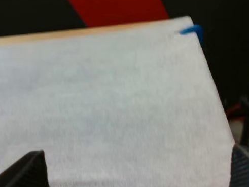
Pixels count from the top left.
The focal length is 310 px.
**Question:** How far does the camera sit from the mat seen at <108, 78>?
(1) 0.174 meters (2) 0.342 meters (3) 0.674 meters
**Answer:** 3

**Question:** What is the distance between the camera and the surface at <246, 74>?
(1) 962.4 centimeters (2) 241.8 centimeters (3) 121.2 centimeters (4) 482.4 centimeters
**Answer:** 3

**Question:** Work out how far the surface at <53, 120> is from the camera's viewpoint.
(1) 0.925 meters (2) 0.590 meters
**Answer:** 2

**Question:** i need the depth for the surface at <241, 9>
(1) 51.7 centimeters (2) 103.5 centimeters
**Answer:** 2

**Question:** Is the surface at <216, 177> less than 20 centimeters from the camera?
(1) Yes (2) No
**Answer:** 2

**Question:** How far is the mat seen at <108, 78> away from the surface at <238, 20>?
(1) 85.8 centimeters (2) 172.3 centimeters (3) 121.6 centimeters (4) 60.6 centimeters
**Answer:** 4

